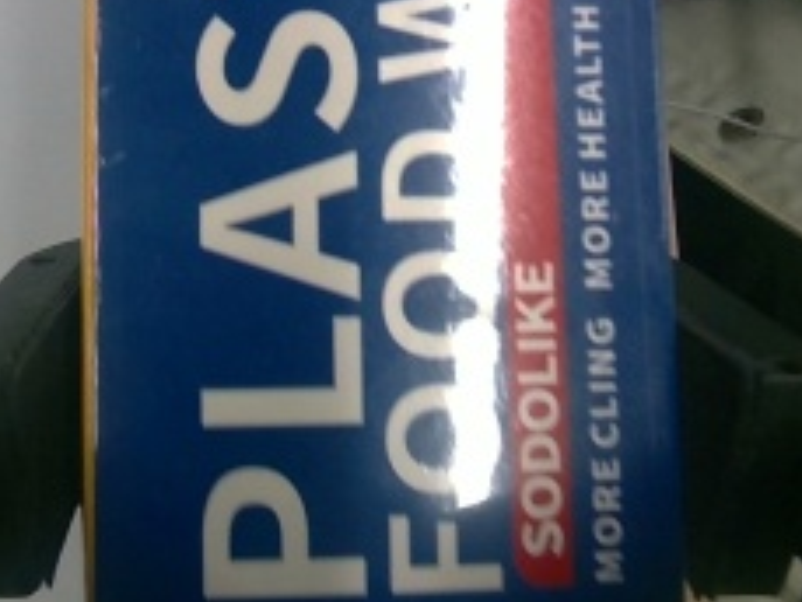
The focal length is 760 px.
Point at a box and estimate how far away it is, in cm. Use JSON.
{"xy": [386, 530], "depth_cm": 7.3}
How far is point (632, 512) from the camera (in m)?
0.07
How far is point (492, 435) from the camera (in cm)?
7.4
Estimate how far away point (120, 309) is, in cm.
7.4
